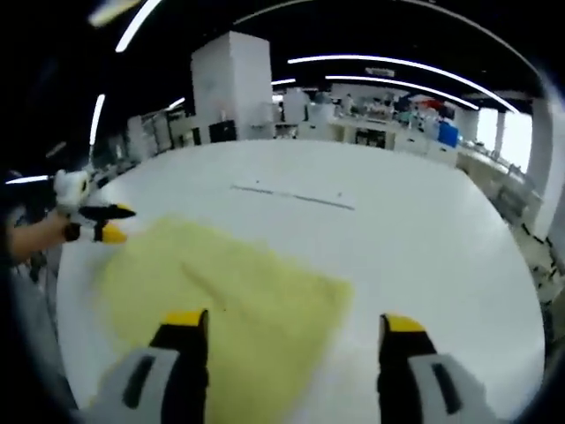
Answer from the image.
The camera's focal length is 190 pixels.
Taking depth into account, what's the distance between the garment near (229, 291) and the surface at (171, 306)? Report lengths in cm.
7.1cm
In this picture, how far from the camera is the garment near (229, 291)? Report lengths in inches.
7.3in
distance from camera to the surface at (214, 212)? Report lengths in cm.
34.2cm
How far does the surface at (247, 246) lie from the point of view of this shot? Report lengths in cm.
25.3cm
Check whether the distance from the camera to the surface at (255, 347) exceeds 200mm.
no
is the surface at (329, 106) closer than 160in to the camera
yes
